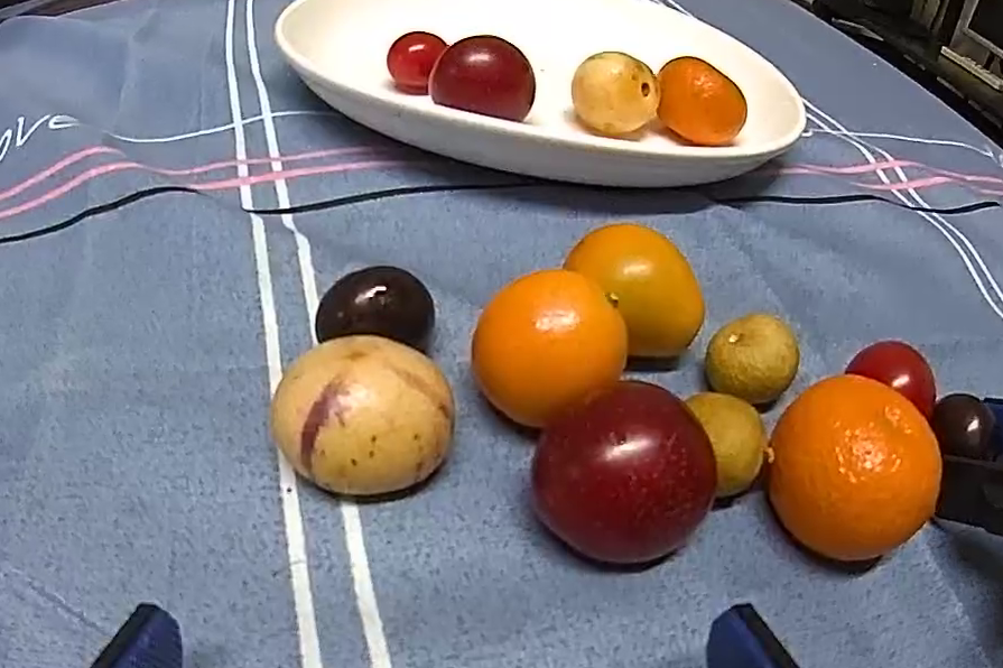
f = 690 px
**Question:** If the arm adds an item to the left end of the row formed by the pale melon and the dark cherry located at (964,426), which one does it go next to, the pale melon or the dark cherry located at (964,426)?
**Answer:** the pale melon

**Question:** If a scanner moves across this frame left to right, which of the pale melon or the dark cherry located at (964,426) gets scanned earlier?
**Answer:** the pale melon

